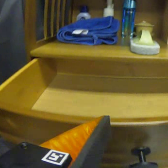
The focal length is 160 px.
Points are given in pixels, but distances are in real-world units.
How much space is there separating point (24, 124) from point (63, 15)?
51.6cm

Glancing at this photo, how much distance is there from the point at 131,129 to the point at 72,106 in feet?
0.774

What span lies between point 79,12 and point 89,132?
673 mm

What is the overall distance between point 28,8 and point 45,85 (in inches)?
9.67

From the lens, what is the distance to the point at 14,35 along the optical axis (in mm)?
973

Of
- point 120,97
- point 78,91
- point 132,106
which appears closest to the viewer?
point 132,106

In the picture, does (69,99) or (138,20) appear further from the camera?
(138,20)

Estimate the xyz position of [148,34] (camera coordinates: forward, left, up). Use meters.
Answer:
(0.366, -0.162, 0.147)

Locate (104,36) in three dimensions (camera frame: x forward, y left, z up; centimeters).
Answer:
(45.1, -5.5, 16.0)

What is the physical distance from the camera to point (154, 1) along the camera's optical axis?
1.829ft

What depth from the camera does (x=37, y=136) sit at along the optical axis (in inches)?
9.21

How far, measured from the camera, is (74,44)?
0.482 meters

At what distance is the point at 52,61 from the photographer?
0.505m

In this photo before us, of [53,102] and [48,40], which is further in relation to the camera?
[48,40]

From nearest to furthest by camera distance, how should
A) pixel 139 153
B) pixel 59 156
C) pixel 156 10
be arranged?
pixel 59 156 → pixel 139 153 → pixel 156 10

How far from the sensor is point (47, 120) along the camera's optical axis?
203 mm

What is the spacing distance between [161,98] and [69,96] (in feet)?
0.813

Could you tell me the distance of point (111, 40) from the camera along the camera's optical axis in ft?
1.557

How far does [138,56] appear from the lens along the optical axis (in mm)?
351

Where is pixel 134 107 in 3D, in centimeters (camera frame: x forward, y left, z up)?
(37.3, -11.8, -6.8)

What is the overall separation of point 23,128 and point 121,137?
147 millimetres

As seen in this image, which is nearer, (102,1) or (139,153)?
(139,153)

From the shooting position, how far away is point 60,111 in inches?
15.12
